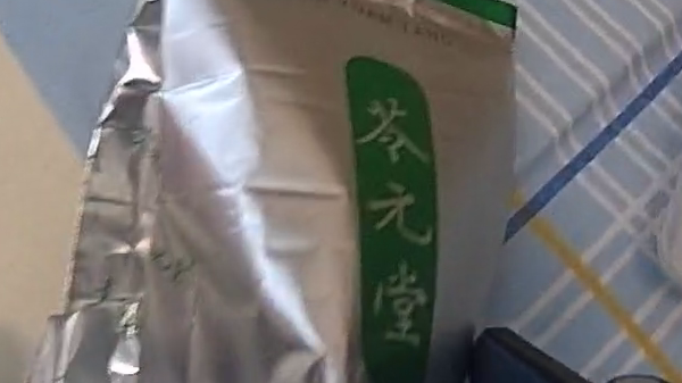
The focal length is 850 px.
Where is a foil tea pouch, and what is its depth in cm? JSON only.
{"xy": [300, 205], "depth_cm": 12.2}
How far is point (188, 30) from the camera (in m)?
0.144
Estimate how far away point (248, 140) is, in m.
0.129
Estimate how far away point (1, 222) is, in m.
0.178
